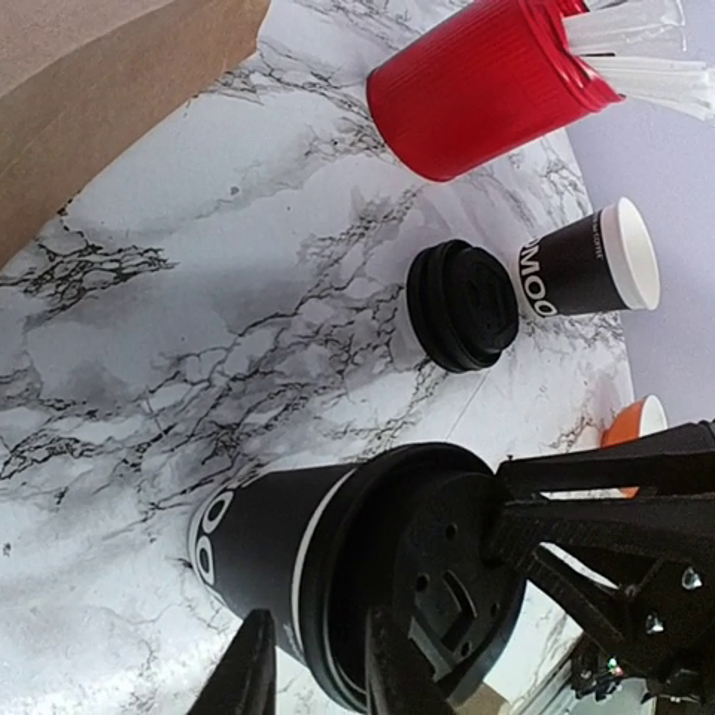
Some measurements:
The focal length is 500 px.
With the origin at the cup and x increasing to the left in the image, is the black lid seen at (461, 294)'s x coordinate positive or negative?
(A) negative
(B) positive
B
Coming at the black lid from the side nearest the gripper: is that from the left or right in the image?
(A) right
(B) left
B
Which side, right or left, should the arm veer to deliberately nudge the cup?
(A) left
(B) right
B
